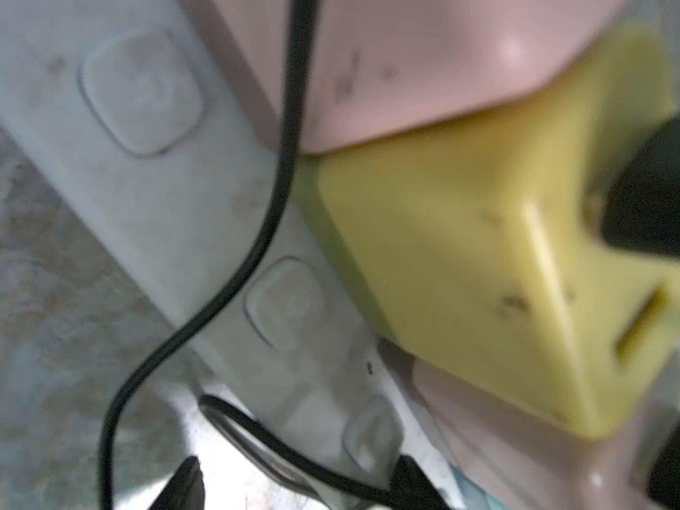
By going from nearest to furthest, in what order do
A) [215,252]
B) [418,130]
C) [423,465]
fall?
[418,130]
[215,252]
[423,465]

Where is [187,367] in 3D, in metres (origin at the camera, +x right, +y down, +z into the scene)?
(-0.041, 0.028, 0.092)

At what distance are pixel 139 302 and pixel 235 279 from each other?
27 mm

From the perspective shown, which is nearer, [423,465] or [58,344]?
[58,344]

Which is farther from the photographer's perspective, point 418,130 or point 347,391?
point 347,391

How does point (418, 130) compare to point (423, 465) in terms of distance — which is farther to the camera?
point (423, 465)

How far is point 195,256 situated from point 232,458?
63 millimetres

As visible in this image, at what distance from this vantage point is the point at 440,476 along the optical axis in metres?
0.111

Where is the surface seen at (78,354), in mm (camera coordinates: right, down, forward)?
(-60, 22, 77)

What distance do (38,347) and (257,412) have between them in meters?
0.051

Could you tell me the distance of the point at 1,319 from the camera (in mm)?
68

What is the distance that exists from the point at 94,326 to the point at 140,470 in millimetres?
39

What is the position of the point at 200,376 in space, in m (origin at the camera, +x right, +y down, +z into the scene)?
(-0.038, 0.031, 0.094)

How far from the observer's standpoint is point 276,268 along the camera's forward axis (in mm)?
77

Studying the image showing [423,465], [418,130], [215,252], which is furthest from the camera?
[423,465]

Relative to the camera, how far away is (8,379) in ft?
0.229

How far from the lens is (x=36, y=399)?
7.3 centimetres

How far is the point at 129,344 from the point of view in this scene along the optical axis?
8.3 centimetres

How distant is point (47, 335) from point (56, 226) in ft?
0.075

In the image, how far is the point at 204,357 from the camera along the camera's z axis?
0.079m

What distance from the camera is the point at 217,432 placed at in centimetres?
9.9

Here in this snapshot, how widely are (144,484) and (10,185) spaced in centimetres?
7.5

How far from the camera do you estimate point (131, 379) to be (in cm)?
8.3
